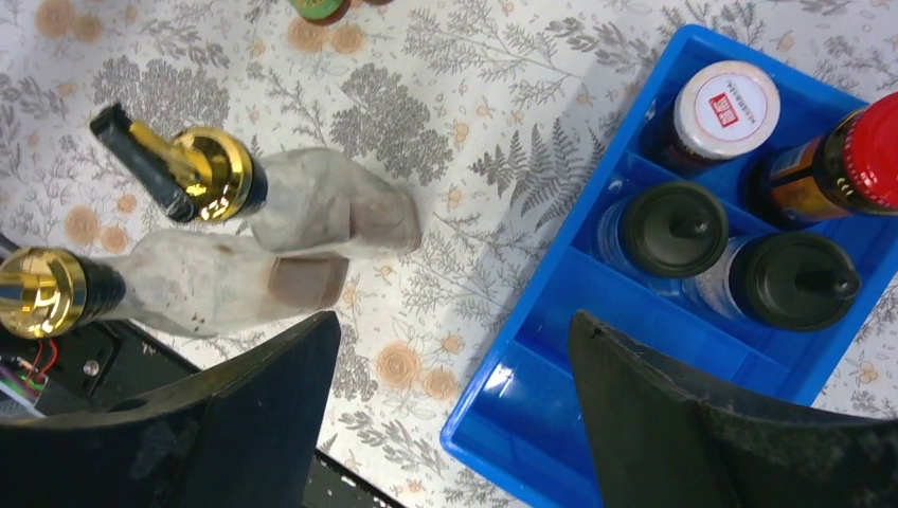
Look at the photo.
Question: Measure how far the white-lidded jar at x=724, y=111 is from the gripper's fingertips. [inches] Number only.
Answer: 9.9

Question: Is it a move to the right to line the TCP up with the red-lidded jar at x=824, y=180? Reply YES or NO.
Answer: YES

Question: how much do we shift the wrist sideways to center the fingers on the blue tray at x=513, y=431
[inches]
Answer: right: 2.1

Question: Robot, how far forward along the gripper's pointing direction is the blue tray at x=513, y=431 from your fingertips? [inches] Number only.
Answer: 2.4

